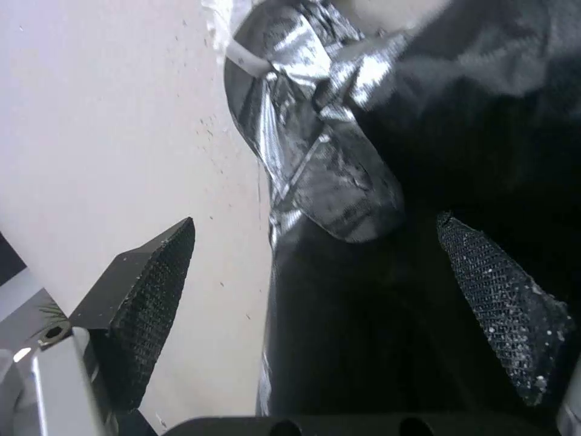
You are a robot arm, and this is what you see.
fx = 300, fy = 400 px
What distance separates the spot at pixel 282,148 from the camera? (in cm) 13.2 centimeters
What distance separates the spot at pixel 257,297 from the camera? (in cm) 29.4 centimeters
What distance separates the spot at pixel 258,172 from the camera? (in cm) 22.8 centimeters
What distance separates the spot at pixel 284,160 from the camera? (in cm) 13.2 centimeters
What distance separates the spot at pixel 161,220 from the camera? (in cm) 33.6 centimeters
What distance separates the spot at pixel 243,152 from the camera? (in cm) 22.9 centimeters
